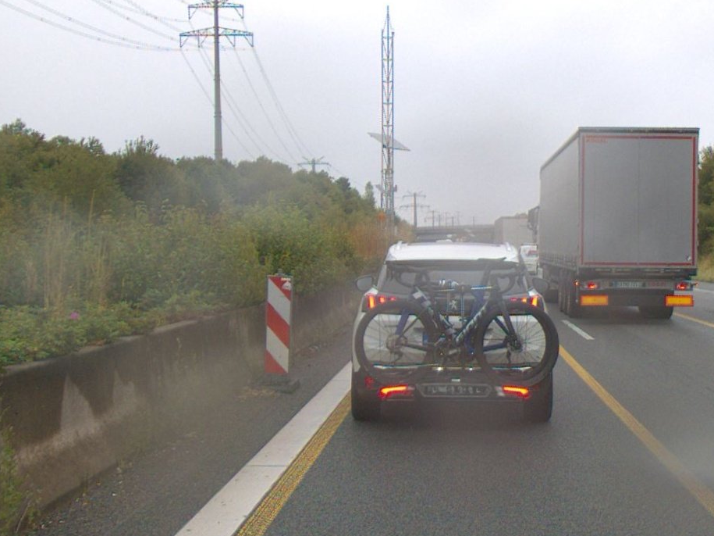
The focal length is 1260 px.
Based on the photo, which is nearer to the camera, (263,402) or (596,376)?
(263,402)

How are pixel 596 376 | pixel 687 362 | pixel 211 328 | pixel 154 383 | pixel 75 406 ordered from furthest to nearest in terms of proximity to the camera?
pixel 687 362, pixel 596 376, pixel 211 328, pixel 154 383, pixel 75 406

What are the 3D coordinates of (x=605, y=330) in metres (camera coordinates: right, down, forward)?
(4.82, 1.16, 24.16)

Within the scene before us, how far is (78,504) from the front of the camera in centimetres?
767

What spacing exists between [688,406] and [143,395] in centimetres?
546

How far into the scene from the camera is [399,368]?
32.7 feet

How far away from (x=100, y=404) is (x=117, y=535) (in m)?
2.08

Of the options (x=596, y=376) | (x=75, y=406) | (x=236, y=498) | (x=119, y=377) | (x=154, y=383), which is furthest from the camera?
(x=596, y=376)

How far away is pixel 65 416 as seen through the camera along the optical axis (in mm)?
8161

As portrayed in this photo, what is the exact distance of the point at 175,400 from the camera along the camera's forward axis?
10735 millimetres

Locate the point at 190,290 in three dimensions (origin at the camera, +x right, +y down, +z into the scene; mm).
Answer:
(-1771, 222, 13810)

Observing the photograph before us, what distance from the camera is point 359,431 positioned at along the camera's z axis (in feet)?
35.0

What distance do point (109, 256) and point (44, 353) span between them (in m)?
5.08

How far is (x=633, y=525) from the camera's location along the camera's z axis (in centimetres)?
700

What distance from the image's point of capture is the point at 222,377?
12028 mm

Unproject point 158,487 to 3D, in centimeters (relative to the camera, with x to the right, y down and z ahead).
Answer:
(-127, 135, 836)

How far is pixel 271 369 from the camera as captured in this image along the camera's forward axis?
13655 millimetres

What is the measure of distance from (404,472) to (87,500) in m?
2.35

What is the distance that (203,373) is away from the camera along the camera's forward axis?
12.2m

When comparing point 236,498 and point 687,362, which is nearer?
point 236,498

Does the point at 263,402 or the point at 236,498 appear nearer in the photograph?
the point at 236,498

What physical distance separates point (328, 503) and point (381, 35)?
180 feet

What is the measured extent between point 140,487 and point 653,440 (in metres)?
4.20
